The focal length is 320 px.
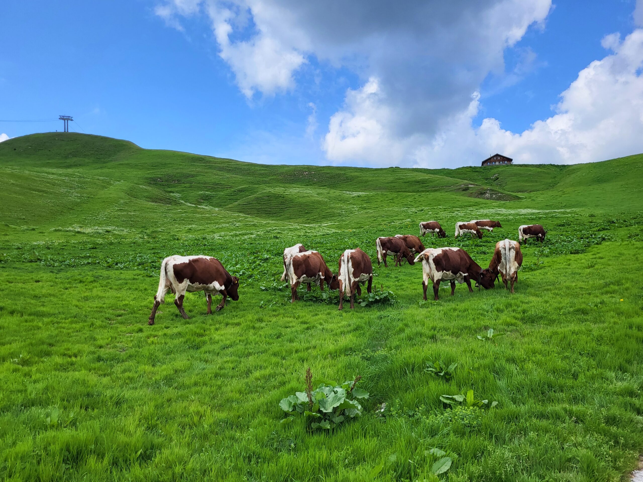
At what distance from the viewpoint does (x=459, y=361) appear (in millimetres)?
6191

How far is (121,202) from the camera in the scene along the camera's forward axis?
6022 centimetres

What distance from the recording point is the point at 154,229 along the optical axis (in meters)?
45.4

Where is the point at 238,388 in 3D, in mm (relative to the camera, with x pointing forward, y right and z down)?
(6234, -1617, 2875)

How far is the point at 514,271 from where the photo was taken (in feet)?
45.5

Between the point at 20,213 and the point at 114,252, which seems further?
the point at 20,213

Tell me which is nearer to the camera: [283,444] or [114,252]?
[283,444]

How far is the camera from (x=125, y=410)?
5.43m

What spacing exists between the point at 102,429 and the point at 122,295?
1221 centimetres

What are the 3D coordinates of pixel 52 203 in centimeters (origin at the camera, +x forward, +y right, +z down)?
(5097, -4277, -600)

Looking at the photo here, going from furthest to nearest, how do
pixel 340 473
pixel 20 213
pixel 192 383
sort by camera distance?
pixel 20 213 > pixel 192 383 > pixel 340 473

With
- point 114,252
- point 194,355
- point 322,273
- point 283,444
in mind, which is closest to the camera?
point 283,444

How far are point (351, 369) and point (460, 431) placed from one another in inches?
98.5

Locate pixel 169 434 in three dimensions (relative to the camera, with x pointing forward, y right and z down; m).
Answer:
(4.60, -2.18, 2.78)

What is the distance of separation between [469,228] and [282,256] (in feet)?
70.2

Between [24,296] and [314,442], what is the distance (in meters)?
15.4

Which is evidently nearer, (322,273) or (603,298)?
(603,298)

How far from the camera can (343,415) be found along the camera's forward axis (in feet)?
15.7

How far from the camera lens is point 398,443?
4059 millimetres

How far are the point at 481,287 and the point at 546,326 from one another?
670 centimetres

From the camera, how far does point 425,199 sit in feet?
223

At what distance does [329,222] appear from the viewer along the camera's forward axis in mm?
57406

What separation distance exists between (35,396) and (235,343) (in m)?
4.45
